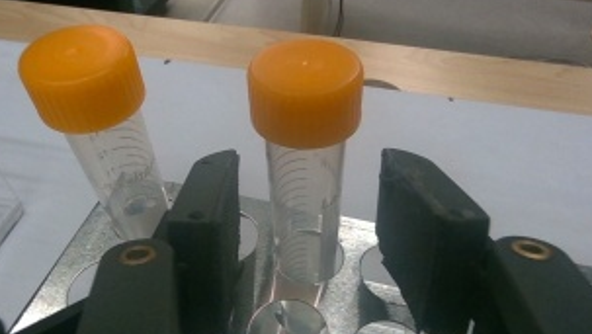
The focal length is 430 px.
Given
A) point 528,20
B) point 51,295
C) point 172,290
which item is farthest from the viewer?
point 528,20

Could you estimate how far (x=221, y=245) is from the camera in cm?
7.8

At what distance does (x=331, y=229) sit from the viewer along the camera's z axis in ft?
0.324

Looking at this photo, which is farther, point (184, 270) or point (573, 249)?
point (573, 249)

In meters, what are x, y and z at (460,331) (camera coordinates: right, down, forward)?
(0.031, 0.031, 0.081)

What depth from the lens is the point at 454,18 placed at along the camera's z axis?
76.35 inches

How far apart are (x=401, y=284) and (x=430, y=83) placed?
280mm

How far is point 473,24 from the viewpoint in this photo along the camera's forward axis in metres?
1.907

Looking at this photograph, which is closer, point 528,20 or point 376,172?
point 376,172

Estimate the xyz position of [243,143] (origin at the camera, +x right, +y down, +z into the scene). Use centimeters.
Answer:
(-3.1, -1.4, 25.1)

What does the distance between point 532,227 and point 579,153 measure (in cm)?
7.5

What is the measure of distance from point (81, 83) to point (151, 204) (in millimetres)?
32

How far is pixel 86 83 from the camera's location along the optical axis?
0.241 feet

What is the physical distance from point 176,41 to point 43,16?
0.453 ft

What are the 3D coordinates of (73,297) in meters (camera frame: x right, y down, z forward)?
(-0.047, 0.028, 0.086)

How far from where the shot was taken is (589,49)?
1791mm

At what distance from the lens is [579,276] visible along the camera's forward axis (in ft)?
0.221

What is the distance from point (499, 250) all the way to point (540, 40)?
209.0 cm

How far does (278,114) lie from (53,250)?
6.68 inches

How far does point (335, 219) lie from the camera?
0.321ft

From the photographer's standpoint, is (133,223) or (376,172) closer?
(133,223)

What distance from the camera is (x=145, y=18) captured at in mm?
400

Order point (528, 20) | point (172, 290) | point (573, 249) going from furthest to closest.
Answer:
point (528, 20)
point (573, 249)
point (172, 290)
